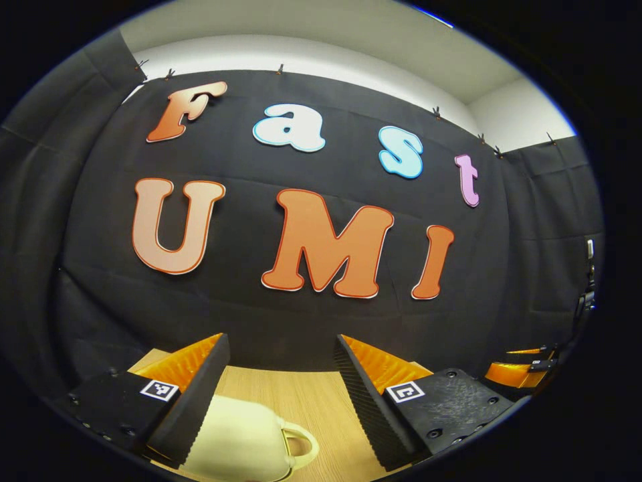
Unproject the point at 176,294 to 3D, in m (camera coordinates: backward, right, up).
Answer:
(-0.533, -0.438, -0.192)

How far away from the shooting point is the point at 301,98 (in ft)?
2.239

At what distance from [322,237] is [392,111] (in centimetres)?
74.2

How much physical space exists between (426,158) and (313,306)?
76.9 cm

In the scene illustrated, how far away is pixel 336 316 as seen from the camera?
63.1 cm

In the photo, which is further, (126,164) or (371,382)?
(126,164)

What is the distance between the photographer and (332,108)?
70.1cm

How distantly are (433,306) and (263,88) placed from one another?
47.38 inches

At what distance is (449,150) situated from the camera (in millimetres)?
798

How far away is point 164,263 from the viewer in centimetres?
52.3

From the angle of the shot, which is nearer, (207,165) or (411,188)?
(207,165)

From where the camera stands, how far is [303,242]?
1.994ft

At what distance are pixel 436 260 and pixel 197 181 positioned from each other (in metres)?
0.870

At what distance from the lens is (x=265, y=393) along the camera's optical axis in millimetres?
510

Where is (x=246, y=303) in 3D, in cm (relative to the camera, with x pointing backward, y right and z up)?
(-57.8, -21.5, -21.1)

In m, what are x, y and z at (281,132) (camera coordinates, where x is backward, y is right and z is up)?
(-0.634, -0.116, 0.418)

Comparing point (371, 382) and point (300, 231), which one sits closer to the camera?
point (371, 382)

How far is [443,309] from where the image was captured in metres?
0.739

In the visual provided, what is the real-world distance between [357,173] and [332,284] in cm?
40.7

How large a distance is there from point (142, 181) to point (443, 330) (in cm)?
135.2

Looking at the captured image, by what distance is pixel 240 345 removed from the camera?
0.591m
